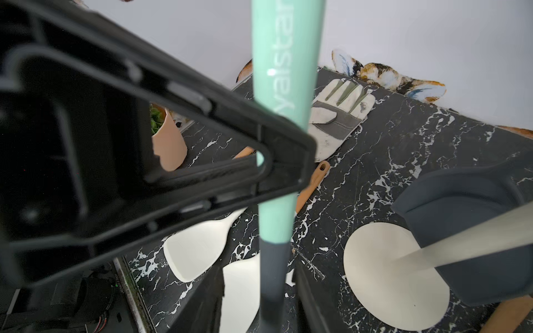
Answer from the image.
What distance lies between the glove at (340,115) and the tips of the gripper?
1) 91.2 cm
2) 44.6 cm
2) 44.6 cm

